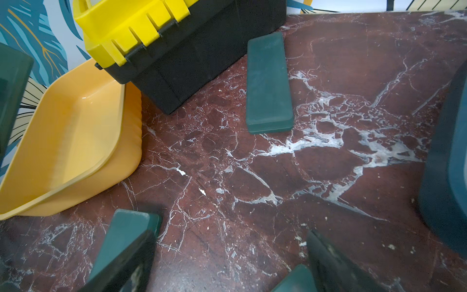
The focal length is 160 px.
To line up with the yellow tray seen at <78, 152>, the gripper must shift left.
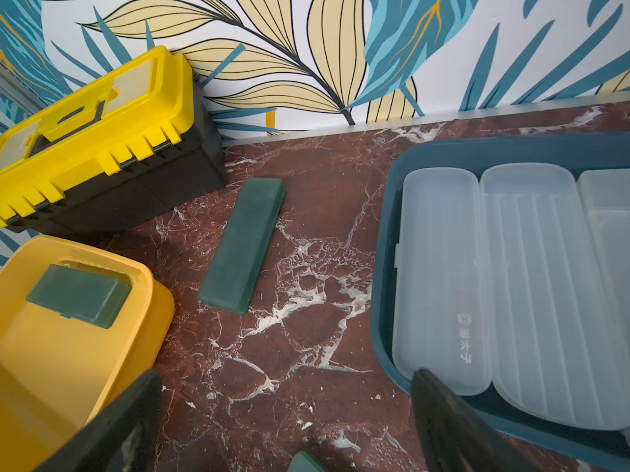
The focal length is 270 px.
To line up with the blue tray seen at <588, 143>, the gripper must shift right.
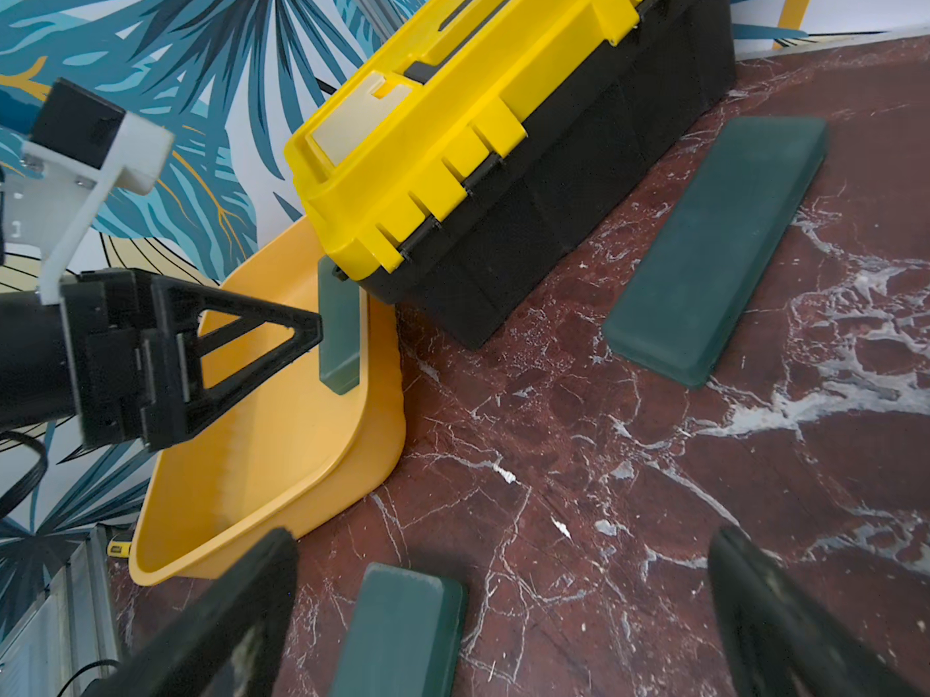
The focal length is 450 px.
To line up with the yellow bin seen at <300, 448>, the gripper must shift left.
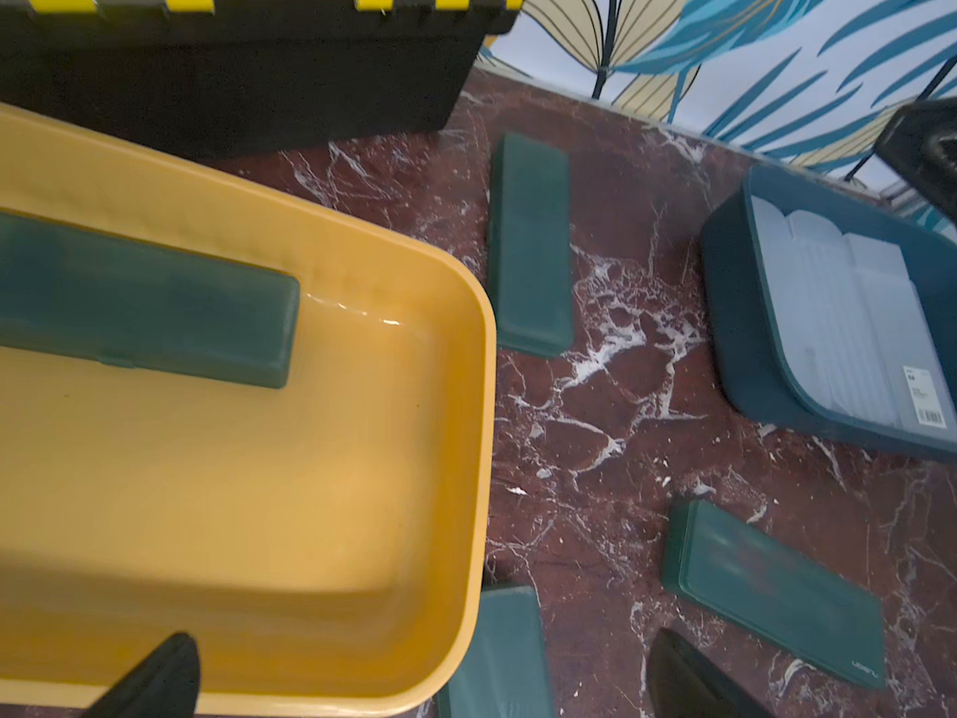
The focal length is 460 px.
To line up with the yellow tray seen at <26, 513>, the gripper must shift left.
